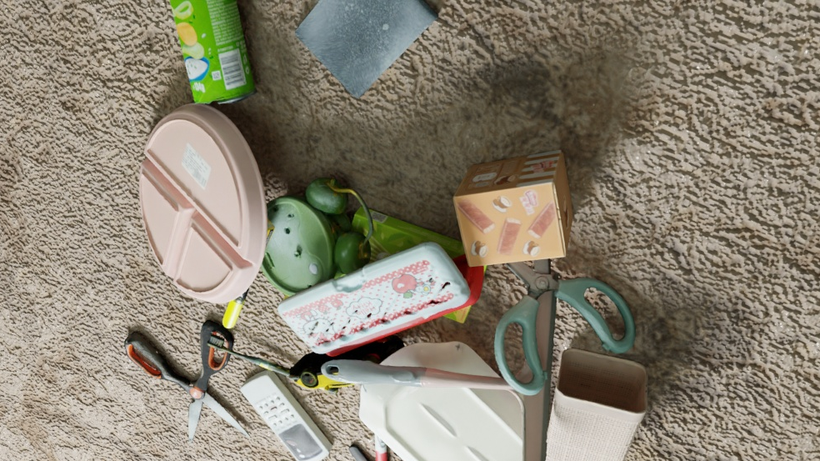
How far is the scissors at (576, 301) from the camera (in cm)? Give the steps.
Edges: (496, 364), (626, 303)
Actual size parallel to the image plane ≈ 15.0 cm
Size in pixels = sqrt((626 - 496)^2 + (364 - 303)^2) = 144 px
Focal length ≈ 760 px
Depth = focal length * actual size / size in pixels = 760 * 15.0 / 144 = 79.2 cm
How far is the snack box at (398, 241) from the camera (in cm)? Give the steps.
Edges: (351, 220), (470, 309)
Actual size parallel to the image plane ≈ 16.8 cm
Size in pixels = sqrt((470 - 351)^2 + (309 - 220)^2) = 149 px
Depth = focal length * actual size / size in pixels = 760 * 16.8 / 149 = 85.7 cm
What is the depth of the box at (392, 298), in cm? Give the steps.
Edges: (300, 339), (483, 268)
Actual size parallel to the image plane ≈ 20.9 cm
Size in pixels = sqrt((483 - 300)^2 + (339 - 268)^2) = 196 px
Depth = focal length * actual size / size in pixels = 760 * 20.9 / 196 = 81.0 cm
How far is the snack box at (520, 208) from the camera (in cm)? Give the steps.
Edges: (456, 219), (571, 201)
Actual size parallel to the image plane ≈ 11.5 cm
Size in pixels = sqrt((571 - 456)^2 + (219 - 201)^2) = 116 px
Depth = focal length * actual size / size in pixels = 760 * 11.5 / 116 = 75.3 cm
